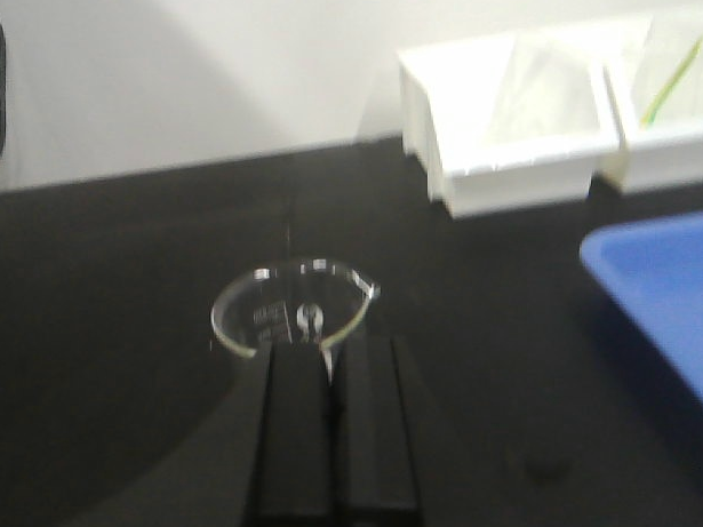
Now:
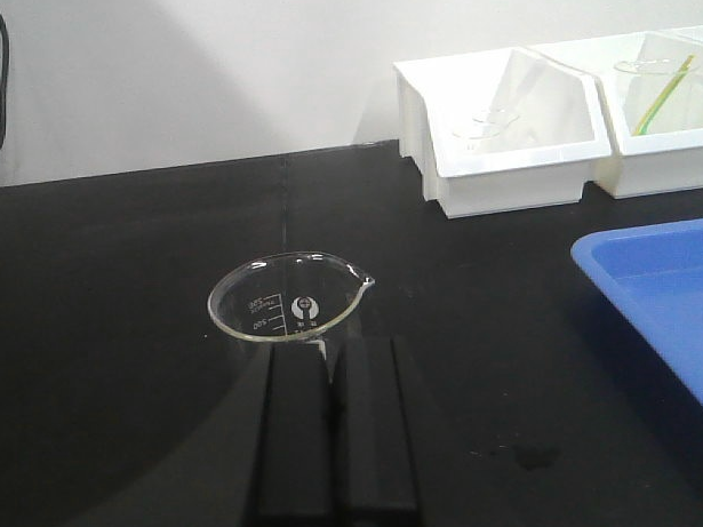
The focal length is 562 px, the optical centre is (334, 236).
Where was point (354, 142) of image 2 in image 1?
[357, 136]
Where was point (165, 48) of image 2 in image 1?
[162, 46]
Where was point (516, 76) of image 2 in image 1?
[520, 64]
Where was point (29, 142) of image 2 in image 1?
[30, 145]
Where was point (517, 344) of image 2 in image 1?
[525, 348]
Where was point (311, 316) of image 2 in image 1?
[316, 327]
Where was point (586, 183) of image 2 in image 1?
[594, 174]
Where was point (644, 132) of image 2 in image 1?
[652, 118]
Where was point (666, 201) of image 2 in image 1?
[677, 191]
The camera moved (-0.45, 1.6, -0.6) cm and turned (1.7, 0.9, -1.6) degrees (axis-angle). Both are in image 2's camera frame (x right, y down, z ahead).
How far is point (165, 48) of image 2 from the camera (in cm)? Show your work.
Match in image 1: (162, 46)
Lens distortion: small
With the camera's turn undone = (162, 46) rotated by (-1.7, -0.9, 1.6) degrees = (159, 59)
Parallax in y = 59 - 48 = 11 px
Pixels from centre = 59 - 236 = -177 px
Depth = (focal length · move down - pixels from centre · move ahead) / parallax = (562 · 1.6 - (-177) · (-0.6)) / 11 = (899.2 - 106.2) / 11 = 793 / 11 = 72.1 cm
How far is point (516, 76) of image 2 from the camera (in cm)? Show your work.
Match in image 1: (520, 64)
Lens distortion: small
With the camera's turn undone = (520, 64) rotated by (-1.7, -0.9, 1.6) degrees = (513, 88)
Parallax in y = 88 - 76 = 12 px
Pixels from centre = 88 - 236 = -148 px
Depth = (focal length · move down - pixels from centre · move ahead) / parallax = (562 · 1.6 - (-148) · (-0.6)) / 12 = (899.2 - 88.8) / 12 = 810.4 / 12 = 67.5 cm
